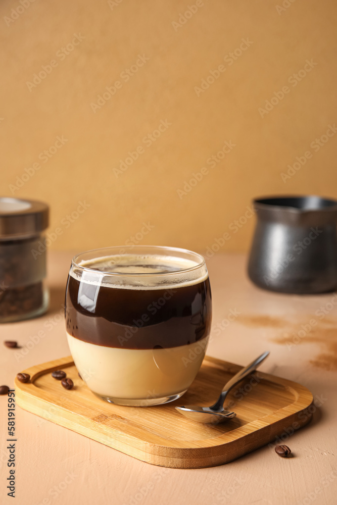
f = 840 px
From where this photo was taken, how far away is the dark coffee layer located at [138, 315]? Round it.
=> Looks like 47 cm.
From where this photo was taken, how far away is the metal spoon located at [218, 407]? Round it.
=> Looks like 49 cm.
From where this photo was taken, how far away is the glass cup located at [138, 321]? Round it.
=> Looks like 47 cm.
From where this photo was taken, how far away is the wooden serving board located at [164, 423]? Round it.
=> Looks like 47 cm.
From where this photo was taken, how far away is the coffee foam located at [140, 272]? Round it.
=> Looks like 51 cm.
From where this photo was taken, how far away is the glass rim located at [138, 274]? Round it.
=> Looks like 47 cm.
